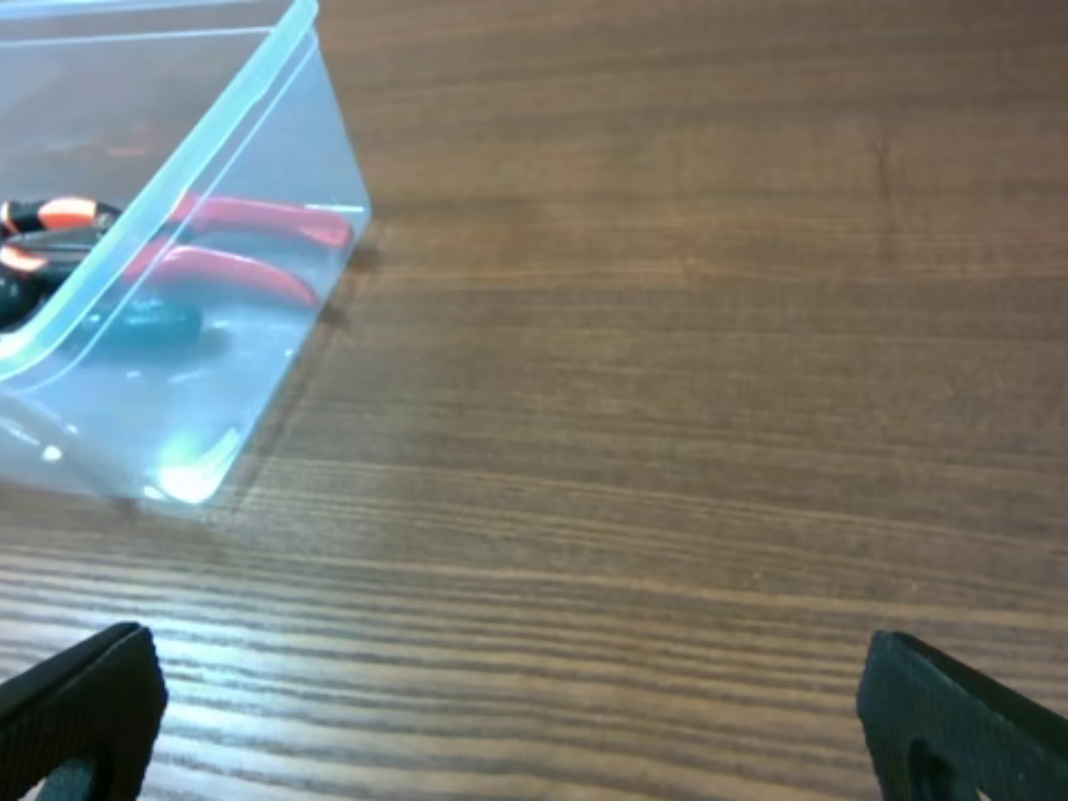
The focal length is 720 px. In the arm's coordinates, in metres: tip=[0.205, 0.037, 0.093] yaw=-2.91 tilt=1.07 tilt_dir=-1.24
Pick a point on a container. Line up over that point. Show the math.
Container: at (141, 103)
Where the gripper would land: (586, 786)
Error right in the image ≈ -0.189 m
Error up in the image ≈ 0.282 m
Image right, in the arm's axes = (cos(yaw), sin(yaw)) = (cos(-2.91), sin(-2.91)) = (-0.973, -0.230)
Image up, in the arm's axes = (-sin(yaw), cos(yaw)) = (0.230, -0.973)
Move = error right × image right + error up × image up = -0.189 × (-0.973, -0.230) + 0.282 × (0.230, -0.973) = (0.249, -0.231) m
New position = tip + move = (0.205, 0.037) + (0.249, -0.231) = (0.454, -0.194) m
Length of the move = √(0.249² + (-0.231)²) = 0.340 m
Lined up already (within 0.02 m)? 0.340 ≥ 0.02, so no
